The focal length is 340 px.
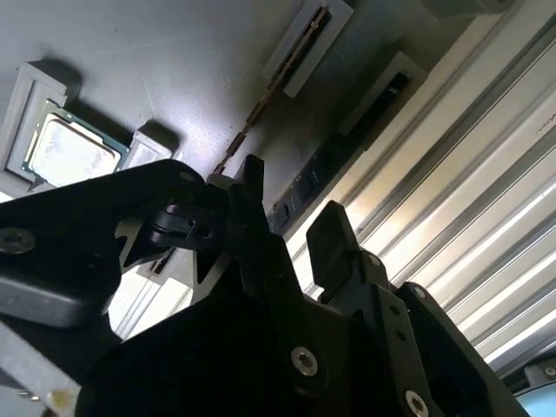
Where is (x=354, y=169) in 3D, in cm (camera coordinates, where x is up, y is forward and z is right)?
(1.9, 17.0, 3.8)

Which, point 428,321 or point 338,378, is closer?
point 338,378

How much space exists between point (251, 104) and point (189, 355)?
11.1cm

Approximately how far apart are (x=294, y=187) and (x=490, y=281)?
0.138 meters

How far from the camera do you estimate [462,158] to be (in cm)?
16.9

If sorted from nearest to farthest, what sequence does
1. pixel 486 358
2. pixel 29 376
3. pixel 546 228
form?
pixel 29 376 < pixel 546 228 < pixel 486 358

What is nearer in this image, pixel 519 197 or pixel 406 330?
pixel 406 330

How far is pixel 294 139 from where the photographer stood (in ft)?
0.509

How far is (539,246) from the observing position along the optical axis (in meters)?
0.194

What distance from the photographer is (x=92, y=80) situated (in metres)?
0.143

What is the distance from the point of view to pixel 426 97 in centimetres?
15.6

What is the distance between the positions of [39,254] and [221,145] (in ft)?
0.332

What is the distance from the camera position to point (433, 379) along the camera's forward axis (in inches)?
3.42

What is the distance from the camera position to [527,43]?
146 mm

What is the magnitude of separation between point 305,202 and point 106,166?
3.49 inches

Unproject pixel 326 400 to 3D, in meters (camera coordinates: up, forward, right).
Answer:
(-0.035, 0.062, 0.009)

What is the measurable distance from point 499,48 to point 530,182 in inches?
2.81

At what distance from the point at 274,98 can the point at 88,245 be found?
10.1cm

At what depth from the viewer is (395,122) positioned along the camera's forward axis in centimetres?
16.0

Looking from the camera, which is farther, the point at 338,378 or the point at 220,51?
the point at 220,51

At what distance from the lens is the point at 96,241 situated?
0.239ft

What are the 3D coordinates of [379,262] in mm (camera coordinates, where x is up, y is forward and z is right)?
(-19, 119, 35)

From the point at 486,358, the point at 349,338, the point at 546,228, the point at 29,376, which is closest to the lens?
the point at 29,376
